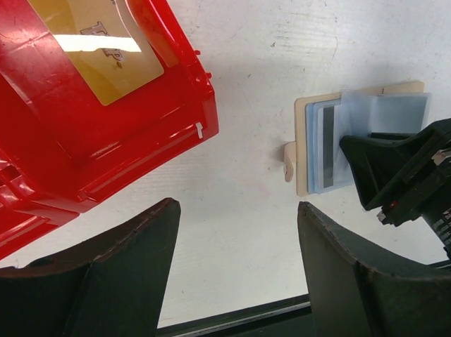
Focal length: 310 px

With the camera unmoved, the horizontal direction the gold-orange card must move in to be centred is right.
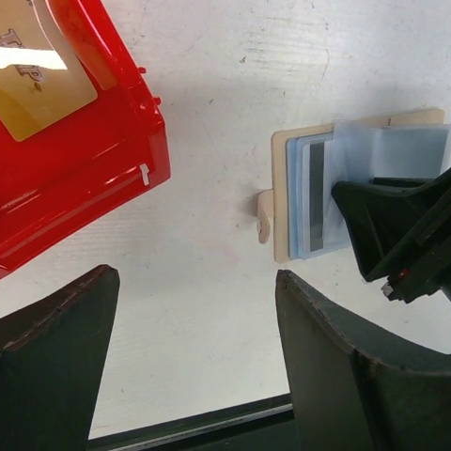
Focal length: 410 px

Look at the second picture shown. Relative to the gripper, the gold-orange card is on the left.
